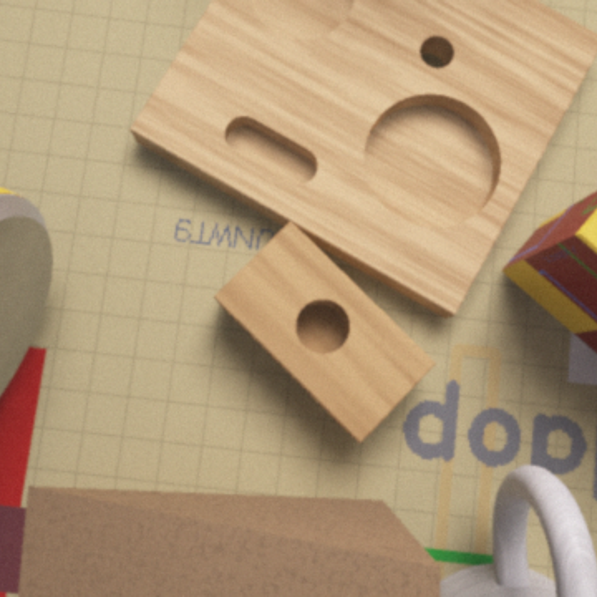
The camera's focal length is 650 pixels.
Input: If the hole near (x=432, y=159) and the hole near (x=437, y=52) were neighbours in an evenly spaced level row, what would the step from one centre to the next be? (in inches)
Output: 1.5
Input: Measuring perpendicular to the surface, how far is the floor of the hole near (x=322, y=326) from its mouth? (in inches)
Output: 0.6
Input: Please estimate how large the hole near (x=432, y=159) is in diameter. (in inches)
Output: 1.8
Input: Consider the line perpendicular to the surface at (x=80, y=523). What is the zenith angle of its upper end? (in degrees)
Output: 34
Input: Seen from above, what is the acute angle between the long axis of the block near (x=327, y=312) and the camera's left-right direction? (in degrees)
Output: 45
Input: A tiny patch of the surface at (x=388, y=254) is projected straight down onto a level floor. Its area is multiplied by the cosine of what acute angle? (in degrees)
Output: 0
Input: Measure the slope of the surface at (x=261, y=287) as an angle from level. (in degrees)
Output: 0
